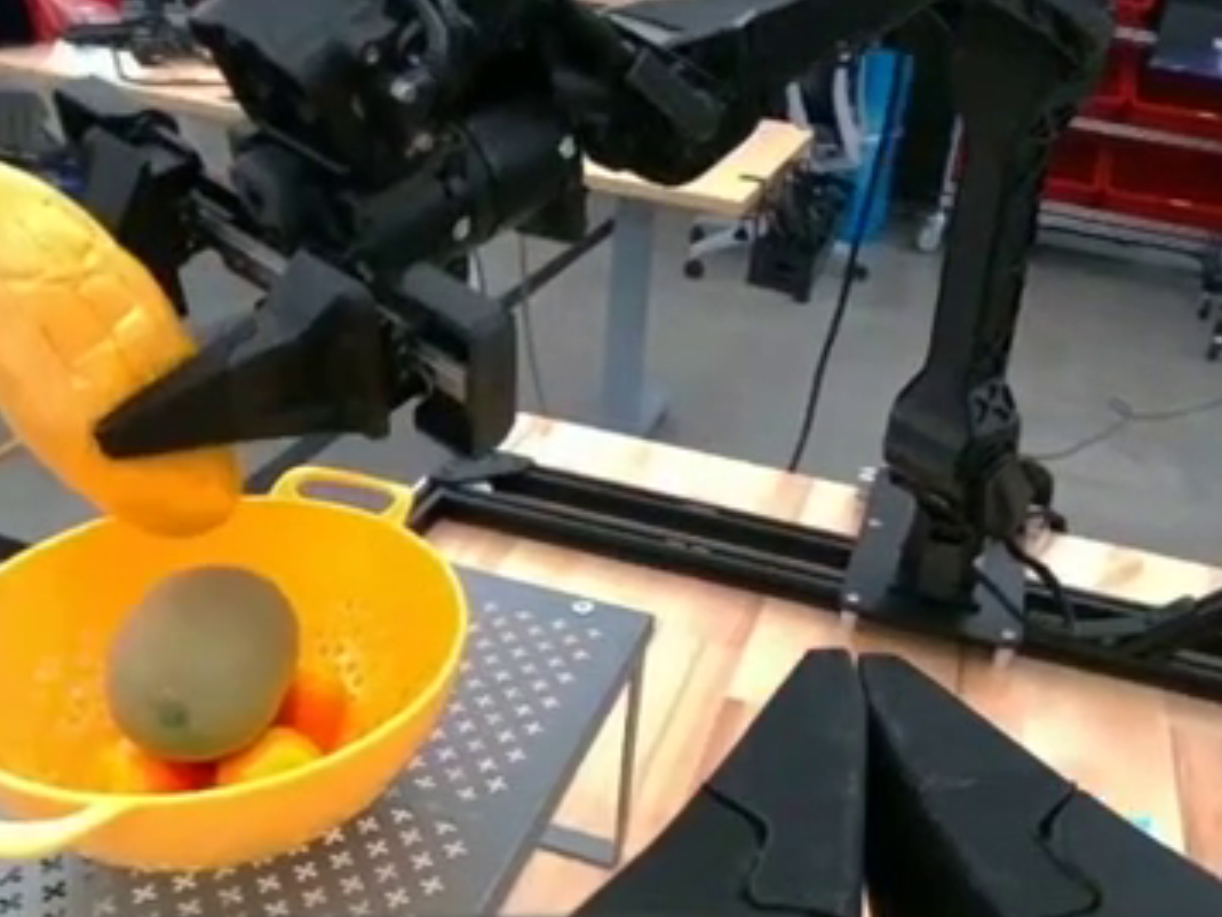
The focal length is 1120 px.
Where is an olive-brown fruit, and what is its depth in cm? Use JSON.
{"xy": [204, 657], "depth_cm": 31.5}
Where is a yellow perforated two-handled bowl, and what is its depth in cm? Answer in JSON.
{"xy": [12, 668], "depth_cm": 34.4}
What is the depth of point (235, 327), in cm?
30.7
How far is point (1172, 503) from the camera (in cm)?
283.5
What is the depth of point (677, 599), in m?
0.765
